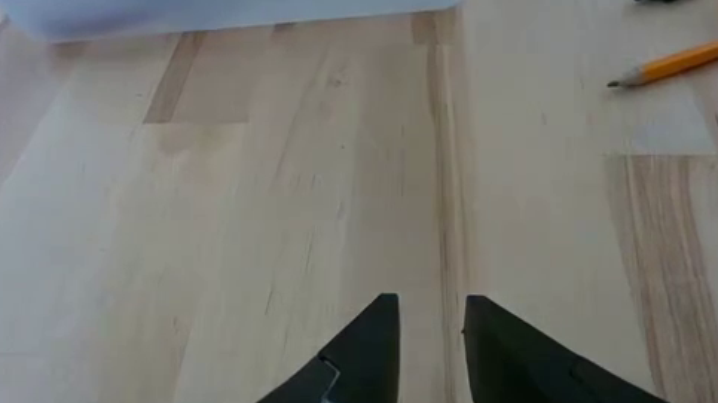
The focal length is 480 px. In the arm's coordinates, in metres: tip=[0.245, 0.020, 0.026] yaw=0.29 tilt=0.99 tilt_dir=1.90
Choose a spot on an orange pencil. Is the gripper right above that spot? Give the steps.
Orange pencil: pixel (705, 54)
Spot straight below the gripper: (430, 371)
Error right in the image ≈ 0.120 m
Error up in the image ≈ 0.127 m
Image right, in the arm's axes = (cos(yaw), sin(yaw)) = (cos(0.29), sin(0.29)) = (0.958, 0.286)
Image up, in the arm's axes = (-sin(yaw), cos(yaw)) = (-0.286, 0.958)
Move = error right × image right + error up × image up = 0.120 × (0.958, 0.286) + 0.127 × (-0.286, 0.958) = (0.079, 0.156) m
Target = tip + move = (0.245, 0.020) + (0.079, 0.156) = (0.324, 0.176) m
Distance to move = √(0.079² + 0.156²) = 0.175 m
Lined up (within 0.02 m)? 0.175 ≥ 0.02, so no
